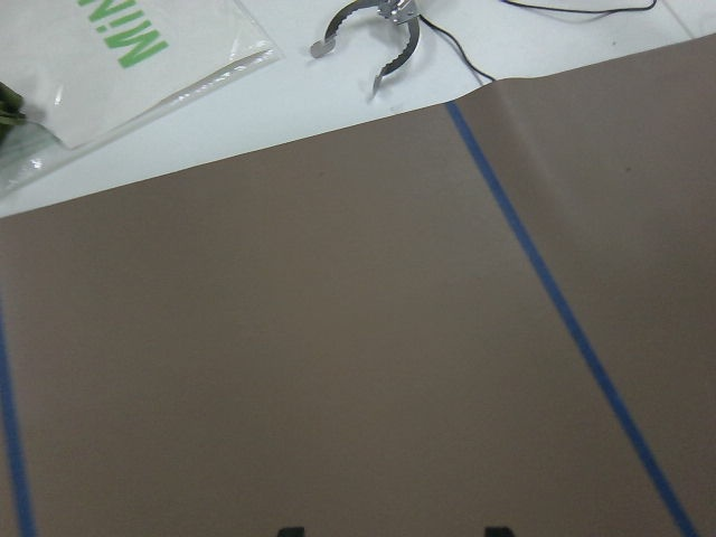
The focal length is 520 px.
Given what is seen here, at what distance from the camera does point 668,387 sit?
0.375 m

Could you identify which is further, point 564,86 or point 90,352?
point 564,86

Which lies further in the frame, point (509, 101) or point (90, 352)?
point (509, 101)

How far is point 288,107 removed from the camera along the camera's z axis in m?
0.556

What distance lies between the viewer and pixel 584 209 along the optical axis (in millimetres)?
431

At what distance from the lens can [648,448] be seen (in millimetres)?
356

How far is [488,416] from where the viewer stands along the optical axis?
355 millimetres

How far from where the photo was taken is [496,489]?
0.337 m

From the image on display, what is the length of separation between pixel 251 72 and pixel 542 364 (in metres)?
0.435

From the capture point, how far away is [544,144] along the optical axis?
45.4 cm

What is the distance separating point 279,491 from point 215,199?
21.7 centimetres

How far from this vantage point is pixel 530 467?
0.345 m

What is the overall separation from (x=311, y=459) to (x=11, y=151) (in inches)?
16.41

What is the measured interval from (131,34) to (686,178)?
580 millimetres

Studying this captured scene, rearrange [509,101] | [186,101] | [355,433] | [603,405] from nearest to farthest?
[355,433] → [603,405] → [509,101] → [186,101]

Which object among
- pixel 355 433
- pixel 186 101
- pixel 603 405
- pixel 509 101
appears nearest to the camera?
pixel 355 433

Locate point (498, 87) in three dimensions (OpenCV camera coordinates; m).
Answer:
(0.128, -0.168, 0.475)

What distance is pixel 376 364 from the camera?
0.363m

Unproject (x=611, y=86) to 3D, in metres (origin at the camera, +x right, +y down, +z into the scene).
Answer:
(0.238, -0.174, 0.489)

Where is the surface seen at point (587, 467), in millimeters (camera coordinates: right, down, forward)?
(153, 131, 348)

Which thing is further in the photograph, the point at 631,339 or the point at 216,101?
the point at 216,101

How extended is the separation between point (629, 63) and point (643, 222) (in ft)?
0.588

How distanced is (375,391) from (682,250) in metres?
0.280
